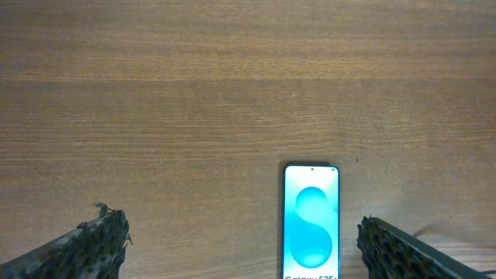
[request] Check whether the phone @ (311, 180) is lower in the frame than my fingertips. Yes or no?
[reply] No
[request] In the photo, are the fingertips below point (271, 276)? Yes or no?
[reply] No
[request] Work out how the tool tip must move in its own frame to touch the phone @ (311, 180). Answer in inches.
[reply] Right: 3.3 inches / down: 4.8 inches / forward: 8.0 inches
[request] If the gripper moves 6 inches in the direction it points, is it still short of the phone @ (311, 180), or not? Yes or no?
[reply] Yes
